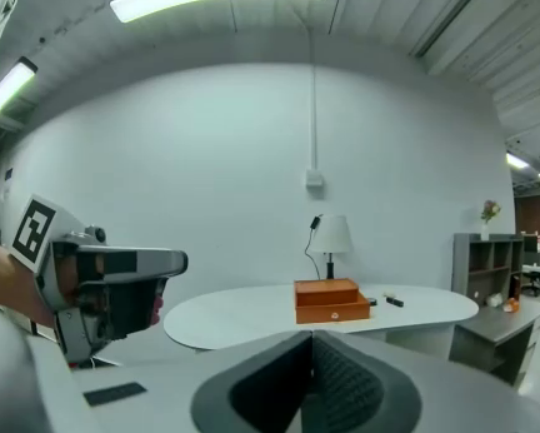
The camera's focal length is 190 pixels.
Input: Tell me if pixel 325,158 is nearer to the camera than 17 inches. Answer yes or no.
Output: No
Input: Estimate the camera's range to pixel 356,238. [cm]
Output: 97.6 centimeters
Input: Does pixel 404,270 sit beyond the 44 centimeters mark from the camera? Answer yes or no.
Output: Yes
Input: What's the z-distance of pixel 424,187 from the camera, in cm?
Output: 96.4 centimeters
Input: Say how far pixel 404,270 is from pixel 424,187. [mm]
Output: 573 millimeters
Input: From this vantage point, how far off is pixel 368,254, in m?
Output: 0.961 meters
